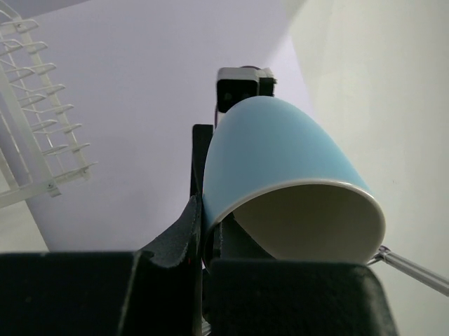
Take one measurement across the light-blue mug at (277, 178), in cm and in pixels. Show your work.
True size ≈ 9.2 cm
Opposite edges: (209, 149), (384, 224)
Apparent size = √((384 - 209)² + (224 - 149)²) = 190 px
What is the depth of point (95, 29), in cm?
74.8
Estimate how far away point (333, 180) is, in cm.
10.3
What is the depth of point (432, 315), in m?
1.159
